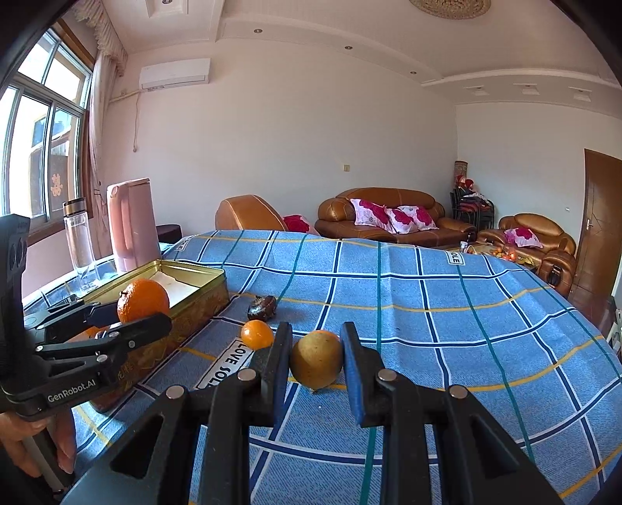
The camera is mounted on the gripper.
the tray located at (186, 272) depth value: 401 millimeters
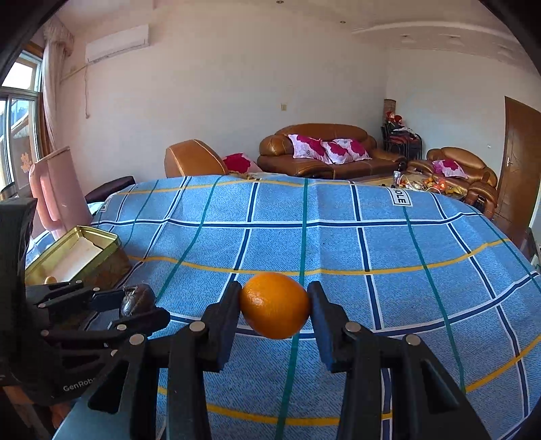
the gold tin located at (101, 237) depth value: 260 millimeters
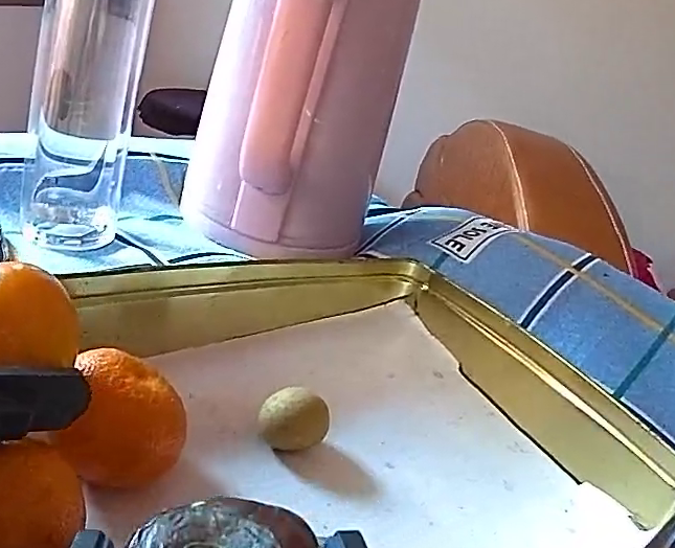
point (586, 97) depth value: 2333 millimeters
